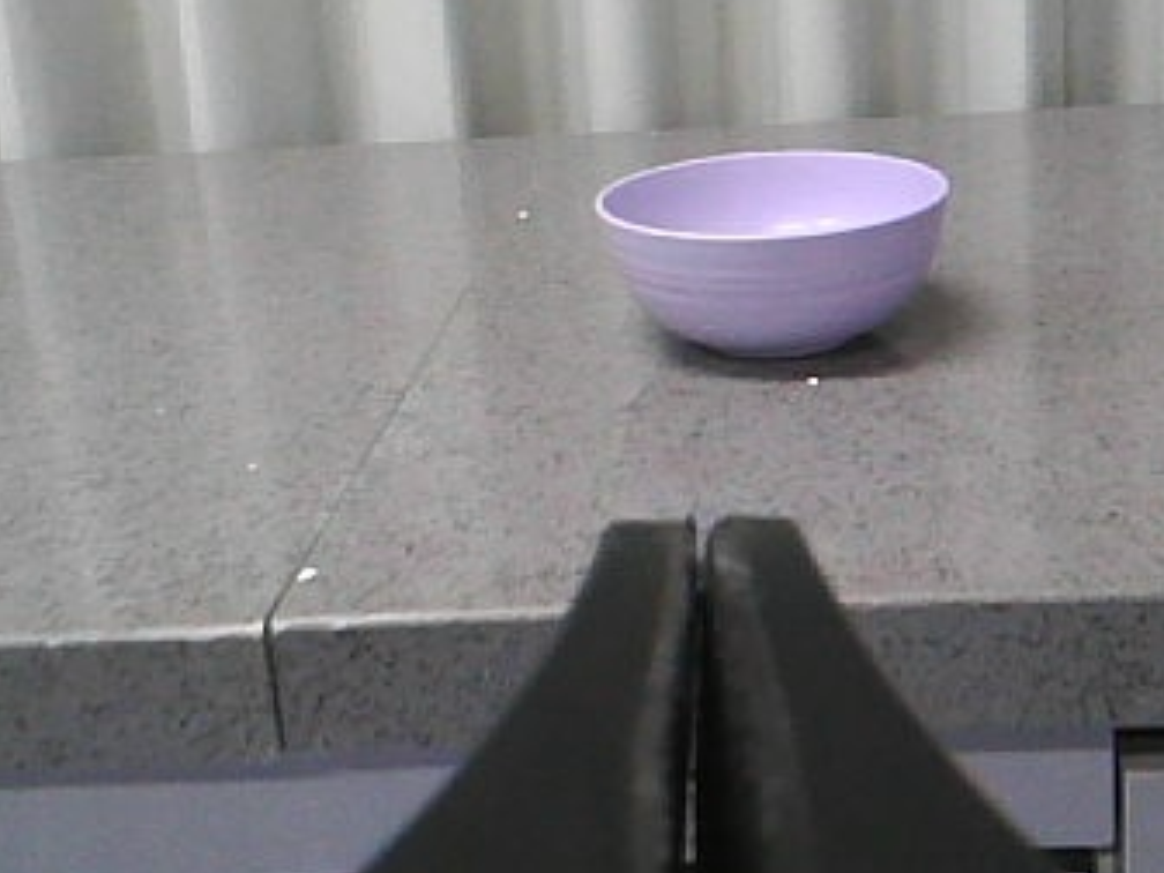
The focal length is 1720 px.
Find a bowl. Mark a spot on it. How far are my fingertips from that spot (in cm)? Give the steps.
Where the fingertips would meet: pixel (709, 645), depth ~ 12.0 cm
Bowl: pixel (770, 251), depth ~ 57.8 cm
Forward = object depth - fingertip depth = 57.8 - 12.0 = 45.8 cm
Right of the fingertips ~ 2.1 cm
Down from the fingertips ~ -1.8 cm
Total distance = sqrt(forward**2 + right**2 + down**2) = sqrt(45.8**2 + 2.1**2 + (-1.8)**2) = 45.9 cm
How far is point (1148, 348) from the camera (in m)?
0.61
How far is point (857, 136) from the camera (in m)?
1.01
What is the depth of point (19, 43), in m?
1.07
